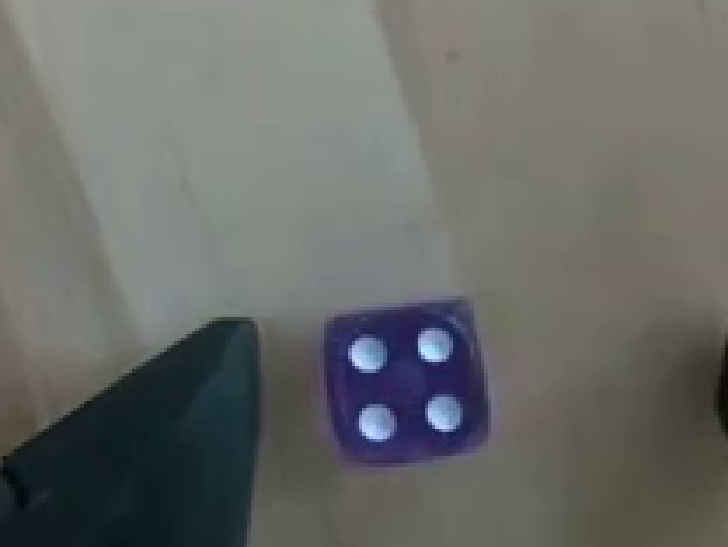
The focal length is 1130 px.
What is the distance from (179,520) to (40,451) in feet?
0.035

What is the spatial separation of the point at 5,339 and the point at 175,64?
3.2 centimetres

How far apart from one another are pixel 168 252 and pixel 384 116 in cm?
2.5

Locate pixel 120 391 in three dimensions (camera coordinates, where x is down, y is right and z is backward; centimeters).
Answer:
(0.9, -1.9, -8.9)

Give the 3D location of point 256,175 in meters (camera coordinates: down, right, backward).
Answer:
(-0.010, -0.011, -0.112)

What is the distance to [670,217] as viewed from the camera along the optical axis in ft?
0.361

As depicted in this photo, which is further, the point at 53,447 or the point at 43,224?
the point at 43,224

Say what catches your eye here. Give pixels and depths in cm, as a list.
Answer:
- tiny purple die (409, 384): 9.8 cm

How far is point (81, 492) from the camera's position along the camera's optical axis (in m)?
0.072

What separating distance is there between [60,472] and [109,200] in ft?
0.140

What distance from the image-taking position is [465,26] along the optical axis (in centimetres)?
11.1

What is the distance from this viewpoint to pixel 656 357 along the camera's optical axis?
11.0 cm

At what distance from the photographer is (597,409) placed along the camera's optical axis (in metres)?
0.110

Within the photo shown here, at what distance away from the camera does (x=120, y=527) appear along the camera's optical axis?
0.071m

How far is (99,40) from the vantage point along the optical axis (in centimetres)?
11.3

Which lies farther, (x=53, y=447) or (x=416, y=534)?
(x=416, y=534)

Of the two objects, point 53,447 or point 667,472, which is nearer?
point 53,447

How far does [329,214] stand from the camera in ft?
0.366
